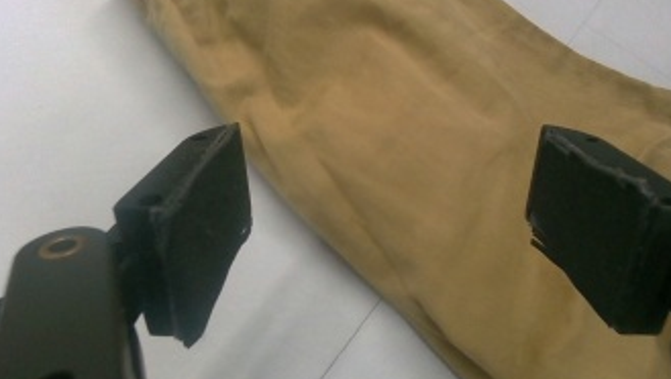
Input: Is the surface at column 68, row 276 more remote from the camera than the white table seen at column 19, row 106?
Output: No
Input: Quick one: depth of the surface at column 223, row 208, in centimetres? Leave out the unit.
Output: 9.8
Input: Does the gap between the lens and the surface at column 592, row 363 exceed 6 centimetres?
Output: Yes
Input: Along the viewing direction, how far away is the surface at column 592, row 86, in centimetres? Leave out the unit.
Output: 22.7
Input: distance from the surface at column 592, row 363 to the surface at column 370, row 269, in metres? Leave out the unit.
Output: 0.086
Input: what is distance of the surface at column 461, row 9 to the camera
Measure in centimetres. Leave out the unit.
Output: 22.6
